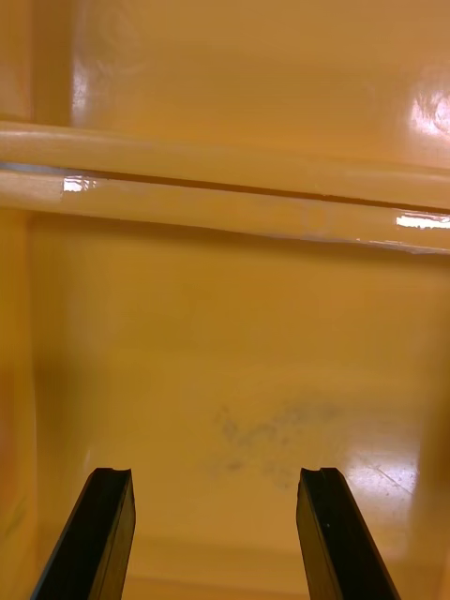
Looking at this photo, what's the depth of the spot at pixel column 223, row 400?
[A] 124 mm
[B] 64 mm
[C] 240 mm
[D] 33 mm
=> C
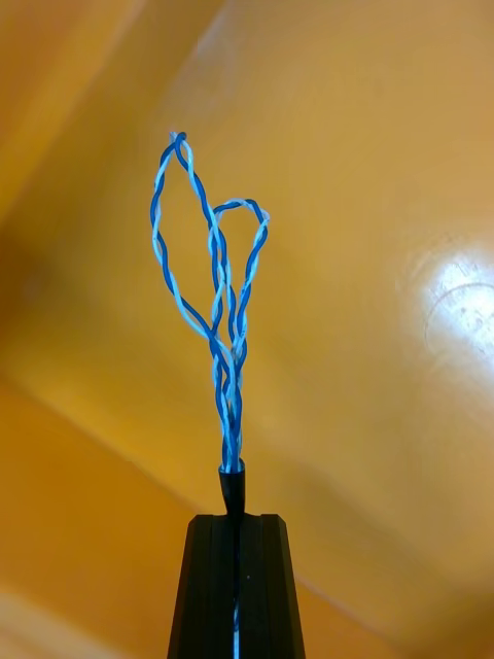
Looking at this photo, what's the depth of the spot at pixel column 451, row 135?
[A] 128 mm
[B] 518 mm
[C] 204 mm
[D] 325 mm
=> A
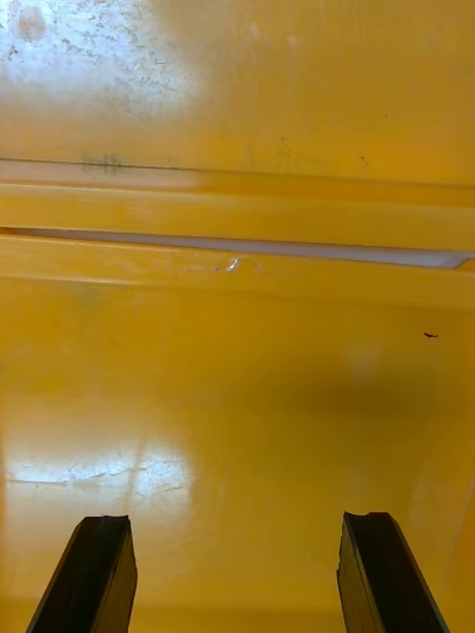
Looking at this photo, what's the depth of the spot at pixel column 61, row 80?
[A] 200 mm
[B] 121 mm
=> A
